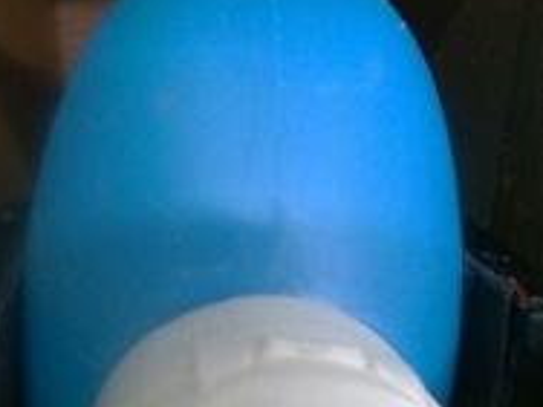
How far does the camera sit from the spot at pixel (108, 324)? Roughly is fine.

Around 7 cm

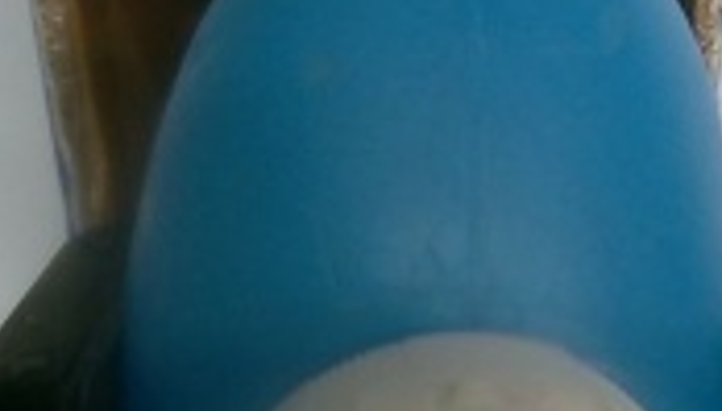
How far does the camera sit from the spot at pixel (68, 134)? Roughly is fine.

Around 13 cm

